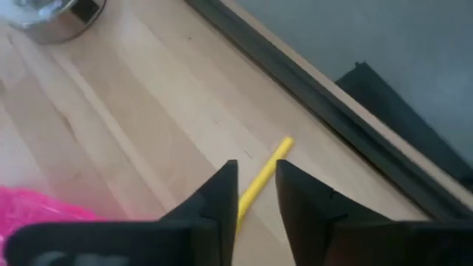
1. For an observer opposite the camera and looking at it, does the pencil at <268, 165> appear to the left of the black frame rail at <348, 125>?
No.
2. Interpolating halfway from the black frame rail at <348, 125> toward the pencil at <268, 165>, is the new point to the left or right of where you started?
Left.
